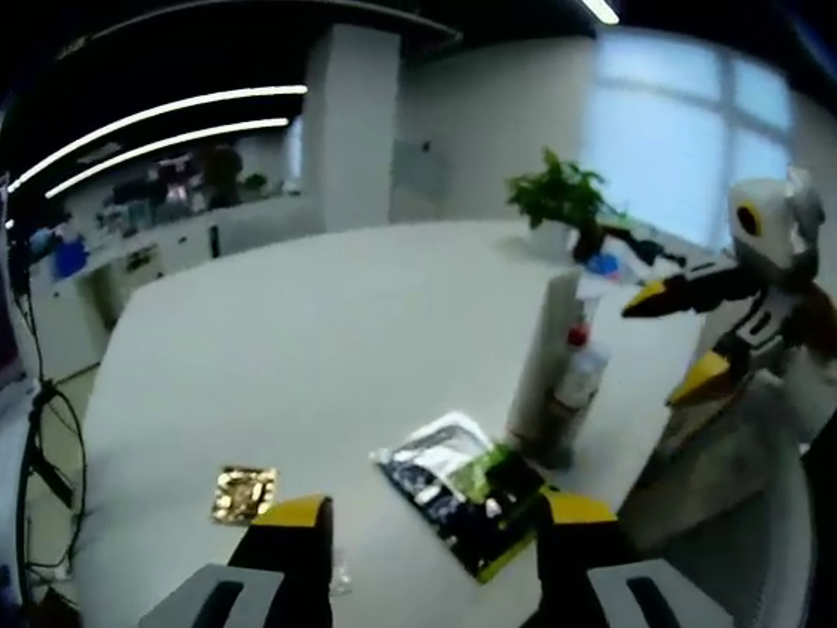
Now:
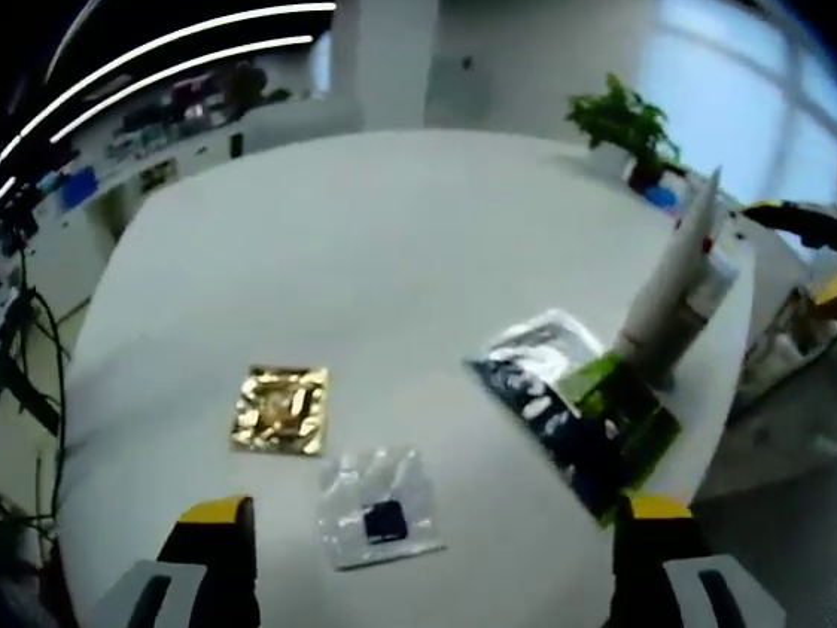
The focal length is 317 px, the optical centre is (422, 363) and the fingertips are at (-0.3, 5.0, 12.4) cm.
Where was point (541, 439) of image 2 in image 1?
[429, 520]
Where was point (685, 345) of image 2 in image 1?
[567, 431]
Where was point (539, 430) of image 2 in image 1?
[428, 514]
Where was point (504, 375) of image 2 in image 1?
[402, 472]
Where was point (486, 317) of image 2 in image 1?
[404, 418]
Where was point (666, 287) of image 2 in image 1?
[530, 389]
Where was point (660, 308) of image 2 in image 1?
[528, 406]
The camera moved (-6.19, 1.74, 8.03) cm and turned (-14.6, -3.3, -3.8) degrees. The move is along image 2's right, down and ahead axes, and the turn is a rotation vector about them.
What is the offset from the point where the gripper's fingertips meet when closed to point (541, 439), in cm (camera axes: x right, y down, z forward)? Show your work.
Match in image 1: (429, 520)
Lens distortion: too large to triangulate
Depth ≈ 18.6 cm
Right of the camera ≈ 7.5 cm
Down from the camera ≈ 4.8 cm
Offset = (right, down, depth) - fingertips = (7.5, 4.8, 18.6) - (-0.3, 5.0, 12.4) = (7.8, -0.2, 6.2) cm
Between the fingers? no
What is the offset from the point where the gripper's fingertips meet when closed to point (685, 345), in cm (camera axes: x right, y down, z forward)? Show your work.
Match in image 1: (567, 431)
Lens distortion: too large to triangulate
Depth ≈ 17.9 cm
Right of the camera ≈ 20.0 cm
Down from the camera ≈ -1.4 cm
Offset = (right, down, depth) - fingertips = (20.0, -1.4, 17.9) - (-0.3, 5.0, 12.4) = (20.3, -6.4, 5.5) cm
Between the fingers? no
